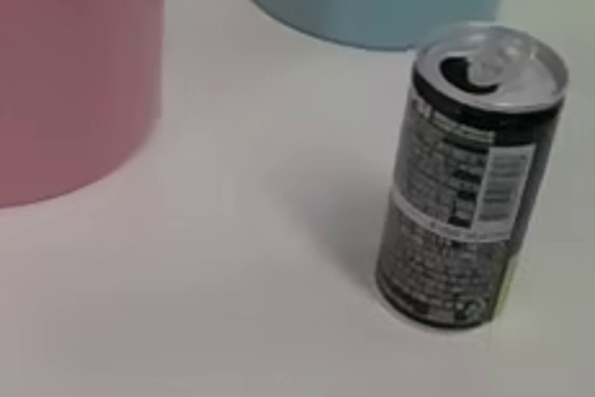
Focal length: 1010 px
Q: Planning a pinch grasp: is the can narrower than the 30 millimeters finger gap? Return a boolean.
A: False
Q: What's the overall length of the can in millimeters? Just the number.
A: 113
